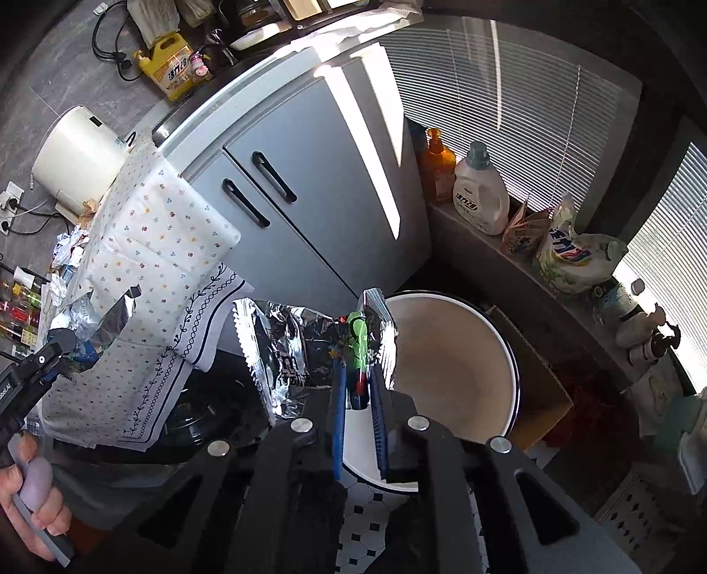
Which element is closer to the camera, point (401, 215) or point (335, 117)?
point (335, 117)

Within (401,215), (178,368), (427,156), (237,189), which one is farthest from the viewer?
(401,215)

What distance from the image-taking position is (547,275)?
1.628 ft

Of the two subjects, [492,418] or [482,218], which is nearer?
[492,418]

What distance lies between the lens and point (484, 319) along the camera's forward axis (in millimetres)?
282

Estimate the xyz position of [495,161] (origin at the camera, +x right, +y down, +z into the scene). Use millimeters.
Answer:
(346, -343, 530)

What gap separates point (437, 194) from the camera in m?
0.676

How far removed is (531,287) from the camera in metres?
0.597

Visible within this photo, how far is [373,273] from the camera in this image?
2.629 feet

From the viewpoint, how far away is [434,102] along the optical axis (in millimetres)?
516

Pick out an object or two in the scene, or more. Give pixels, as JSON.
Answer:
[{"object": "white bin", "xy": [451, 353]}]

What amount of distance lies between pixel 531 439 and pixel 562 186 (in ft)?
1.795

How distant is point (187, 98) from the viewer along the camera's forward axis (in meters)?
0.453

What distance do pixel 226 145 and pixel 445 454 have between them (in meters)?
0.417

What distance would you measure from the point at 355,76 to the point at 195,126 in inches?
10.61

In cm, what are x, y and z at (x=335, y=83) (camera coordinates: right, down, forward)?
(-2.8, -35.1, 33.0)

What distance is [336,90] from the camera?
341 millimetres

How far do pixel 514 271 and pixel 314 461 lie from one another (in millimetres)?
711
